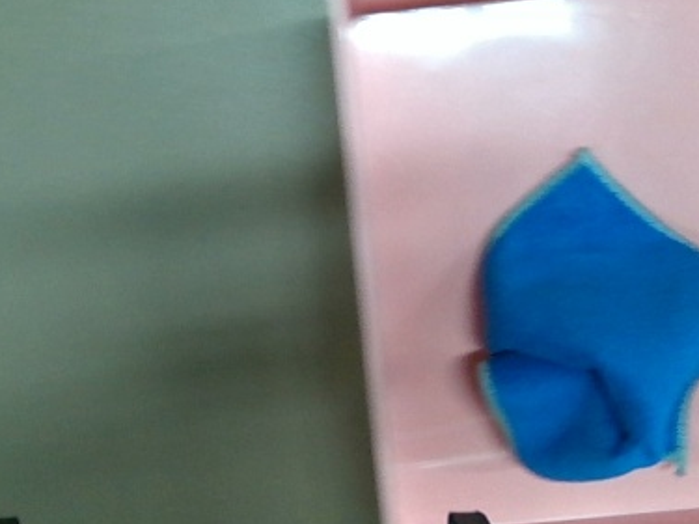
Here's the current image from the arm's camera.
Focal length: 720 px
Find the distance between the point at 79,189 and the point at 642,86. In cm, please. 30 cm
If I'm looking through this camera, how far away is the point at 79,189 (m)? 0.38 m
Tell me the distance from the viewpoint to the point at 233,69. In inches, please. 15 in
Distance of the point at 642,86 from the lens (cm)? 39 cm
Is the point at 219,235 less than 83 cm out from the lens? Yes
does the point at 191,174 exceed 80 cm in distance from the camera No
